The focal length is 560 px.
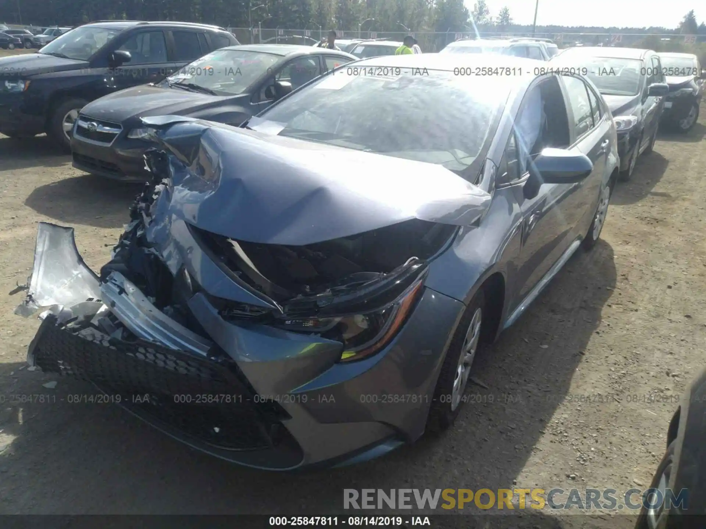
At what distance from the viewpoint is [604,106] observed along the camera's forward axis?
523cm

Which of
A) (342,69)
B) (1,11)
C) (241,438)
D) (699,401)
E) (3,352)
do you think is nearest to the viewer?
(699,401)

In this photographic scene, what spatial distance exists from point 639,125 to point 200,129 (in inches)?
286

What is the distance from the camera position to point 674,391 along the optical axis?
3.44 m

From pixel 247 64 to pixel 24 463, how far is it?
18.7 feet

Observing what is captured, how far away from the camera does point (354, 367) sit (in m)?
2.19

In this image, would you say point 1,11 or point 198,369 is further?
point 1,11

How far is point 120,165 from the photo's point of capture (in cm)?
610

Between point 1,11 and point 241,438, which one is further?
point 1,11

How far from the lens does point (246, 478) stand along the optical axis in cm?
258

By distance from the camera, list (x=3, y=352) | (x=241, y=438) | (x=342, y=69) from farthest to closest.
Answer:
(x=342, y=69) → (x=3, y=352) → (x=241, y=438)

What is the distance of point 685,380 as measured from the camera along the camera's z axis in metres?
3.55

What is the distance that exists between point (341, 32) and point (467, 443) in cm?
3820

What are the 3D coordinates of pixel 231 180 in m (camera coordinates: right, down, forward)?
(-0.54, -0.37, 2.48)

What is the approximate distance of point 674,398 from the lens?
132 inches

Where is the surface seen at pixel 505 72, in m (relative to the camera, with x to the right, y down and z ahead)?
(1.01, -1.27, 3.73)

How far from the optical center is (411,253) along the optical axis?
2.60 metres

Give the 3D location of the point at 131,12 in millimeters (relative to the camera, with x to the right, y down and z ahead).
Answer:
(-20140, -22952, 51375)

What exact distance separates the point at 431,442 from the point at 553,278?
2516 millimetres

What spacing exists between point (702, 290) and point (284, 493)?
4.12 m

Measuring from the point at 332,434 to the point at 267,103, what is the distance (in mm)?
5321

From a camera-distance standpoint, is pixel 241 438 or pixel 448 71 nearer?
pixel 241 438

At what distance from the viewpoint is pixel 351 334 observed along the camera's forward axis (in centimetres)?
221
